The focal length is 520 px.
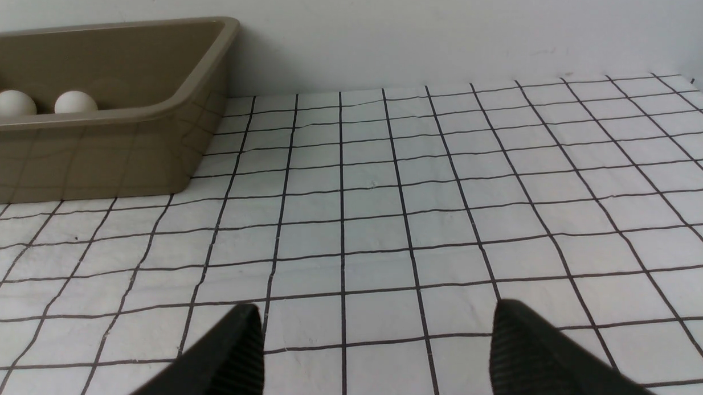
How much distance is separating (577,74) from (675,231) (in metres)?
0.274

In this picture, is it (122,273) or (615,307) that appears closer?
(615,307)

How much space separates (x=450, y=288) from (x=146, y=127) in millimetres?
248

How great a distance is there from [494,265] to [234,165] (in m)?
0.257

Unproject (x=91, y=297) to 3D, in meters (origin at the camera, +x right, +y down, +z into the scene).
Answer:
(-0.174, 0.067, 0.350)

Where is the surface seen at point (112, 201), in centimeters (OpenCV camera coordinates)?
(-20.4, 0.4, 44.5)

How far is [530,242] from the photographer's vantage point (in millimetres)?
358

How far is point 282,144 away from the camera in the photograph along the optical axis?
505mm

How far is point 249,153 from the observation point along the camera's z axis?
49.7cm

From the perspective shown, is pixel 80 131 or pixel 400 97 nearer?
pixel 80 131

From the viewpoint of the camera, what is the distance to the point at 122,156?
0.410 m

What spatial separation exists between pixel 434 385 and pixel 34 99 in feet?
1.800

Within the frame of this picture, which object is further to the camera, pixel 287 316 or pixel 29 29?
pixel 29 29

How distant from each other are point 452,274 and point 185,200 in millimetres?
233

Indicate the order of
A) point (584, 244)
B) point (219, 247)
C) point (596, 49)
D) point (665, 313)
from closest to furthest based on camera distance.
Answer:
point (665, 313) < point (584, 244) < point (219, 247) < point (596, 49)

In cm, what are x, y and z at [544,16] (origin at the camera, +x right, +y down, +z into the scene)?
(20.0, -18.8, 54.0)

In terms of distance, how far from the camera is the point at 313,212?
0.410m

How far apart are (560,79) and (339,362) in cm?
43.3

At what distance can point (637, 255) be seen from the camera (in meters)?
0.340

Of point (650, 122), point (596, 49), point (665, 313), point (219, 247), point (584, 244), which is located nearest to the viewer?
point (665, 313)

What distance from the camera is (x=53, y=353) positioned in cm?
31.3

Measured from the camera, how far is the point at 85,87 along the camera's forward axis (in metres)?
0.578

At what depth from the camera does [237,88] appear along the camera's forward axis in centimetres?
60.0
